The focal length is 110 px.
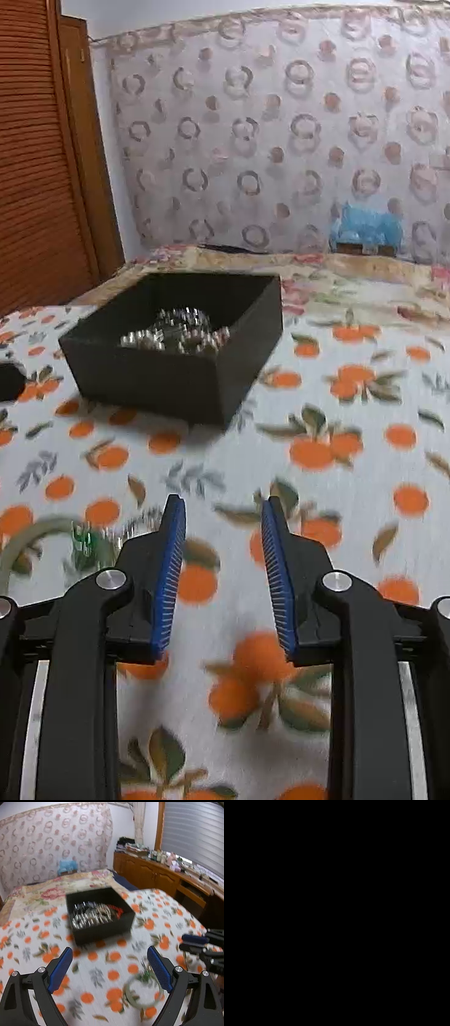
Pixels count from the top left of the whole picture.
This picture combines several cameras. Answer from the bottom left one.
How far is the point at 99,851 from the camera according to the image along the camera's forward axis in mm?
1841

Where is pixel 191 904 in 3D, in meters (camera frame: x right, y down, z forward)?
(0.997, -0.128, 1.059)

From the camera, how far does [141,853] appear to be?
5.054ft

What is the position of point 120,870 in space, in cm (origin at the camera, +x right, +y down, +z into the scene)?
(18.3, -89.0, 205.6)

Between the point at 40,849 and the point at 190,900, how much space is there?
2.426 meters

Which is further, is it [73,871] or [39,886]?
[73,871]

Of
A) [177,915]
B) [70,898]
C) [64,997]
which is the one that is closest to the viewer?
[64,997]

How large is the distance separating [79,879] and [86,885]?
0.224 metres

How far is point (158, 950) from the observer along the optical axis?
0.696 feet

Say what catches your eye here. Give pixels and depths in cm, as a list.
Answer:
- orange-print cloth (24, 936): 19.7 cm
- small green charm (146, 975): 16.7 cm

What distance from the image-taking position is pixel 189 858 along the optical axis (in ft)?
3.826

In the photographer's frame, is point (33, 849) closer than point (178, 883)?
No

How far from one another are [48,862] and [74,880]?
95.0cm

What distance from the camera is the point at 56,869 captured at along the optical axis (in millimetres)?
1679

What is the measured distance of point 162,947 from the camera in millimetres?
219

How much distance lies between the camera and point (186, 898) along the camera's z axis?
1.100 metres

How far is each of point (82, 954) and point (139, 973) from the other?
116 millimetres

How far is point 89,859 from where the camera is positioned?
1.867 meters
